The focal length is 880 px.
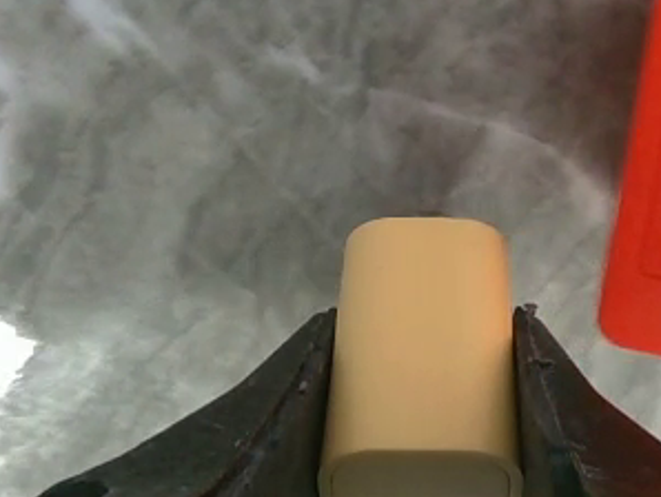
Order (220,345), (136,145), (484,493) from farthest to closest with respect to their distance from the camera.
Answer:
(220,345) > (136,145) > (484,493)

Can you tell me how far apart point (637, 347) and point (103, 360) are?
3.55 inches

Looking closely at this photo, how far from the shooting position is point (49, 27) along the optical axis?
0.429 feet

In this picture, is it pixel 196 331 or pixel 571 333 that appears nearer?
pixel 196 331

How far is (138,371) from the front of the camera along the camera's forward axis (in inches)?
6.30

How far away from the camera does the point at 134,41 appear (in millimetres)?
135

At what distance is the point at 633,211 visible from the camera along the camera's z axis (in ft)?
0.41

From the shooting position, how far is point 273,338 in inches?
6.60

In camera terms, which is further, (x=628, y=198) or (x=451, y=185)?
(x=451, y=185)

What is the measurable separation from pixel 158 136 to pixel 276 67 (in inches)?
0.86

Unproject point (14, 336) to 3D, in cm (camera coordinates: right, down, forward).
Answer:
(-5.0, 1.4, 14.9)

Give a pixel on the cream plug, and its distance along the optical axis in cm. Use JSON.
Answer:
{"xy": [422, 438], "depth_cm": 11.3}

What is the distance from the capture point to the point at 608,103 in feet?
0.57

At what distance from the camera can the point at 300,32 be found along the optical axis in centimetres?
14.4

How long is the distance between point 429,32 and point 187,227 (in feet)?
0.17

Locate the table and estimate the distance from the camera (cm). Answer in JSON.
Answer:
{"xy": [67, 36], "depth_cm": 13.2}

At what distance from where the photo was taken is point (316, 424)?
4.78 inches

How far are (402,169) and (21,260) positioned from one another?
0.216 feet

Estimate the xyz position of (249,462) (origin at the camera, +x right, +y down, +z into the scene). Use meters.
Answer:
(-0.008, 0.021, 0.090)
